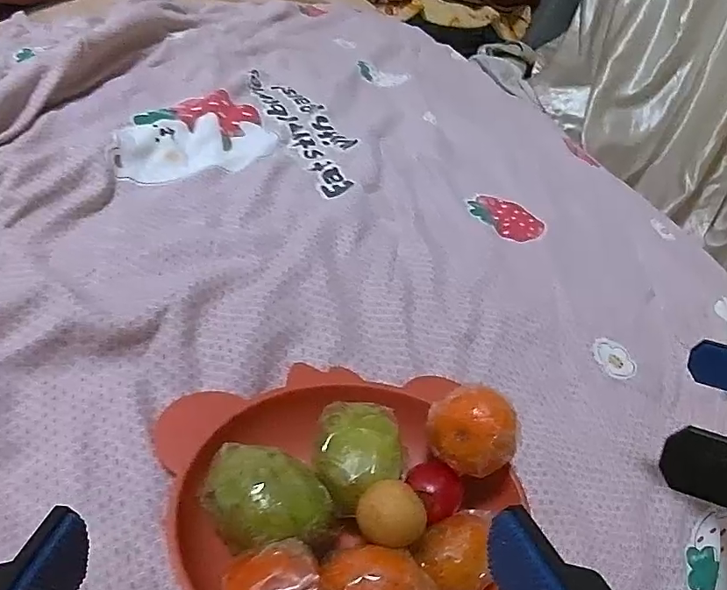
Q1. Relative to the camera, is the surface at (312, 424) farther off than the surface at (469, 183)? (Y/N)
A1. N.

Q2. Which is farther from the spot the photo was taken from, the surface at (193, 267) or the surface at (309, 88)?
A2. The surface at (309, 88).

Q3. Compare the surface at (0, 112) with the surface at (344, 536): which one is closer to the camera?
A3. The surface at (344, 536).

Q4. What's the z-distance of the surface at (654, 308) from the camera? Measure in inches.
A4. 15.4 inches.

